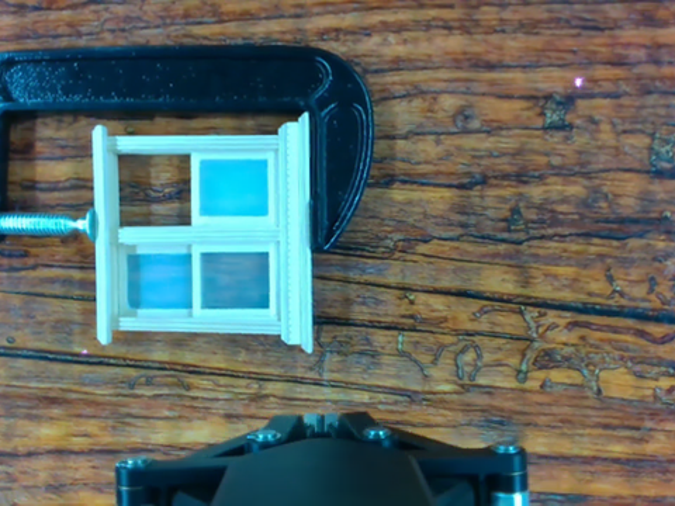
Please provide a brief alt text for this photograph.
Miniature window frame within a black C-clamp on weathered wood

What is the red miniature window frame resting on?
The frame is white, not red; it rests on a wooden surface.

Give the 3D distance separating the point at (498, 267) and the black clamp at (152, 97).
26.7 cm

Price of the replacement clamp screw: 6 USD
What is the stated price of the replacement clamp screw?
6 USD

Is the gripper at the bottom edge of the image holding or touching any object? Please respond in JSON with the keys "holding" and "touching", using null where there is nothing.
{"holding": null, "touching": null}

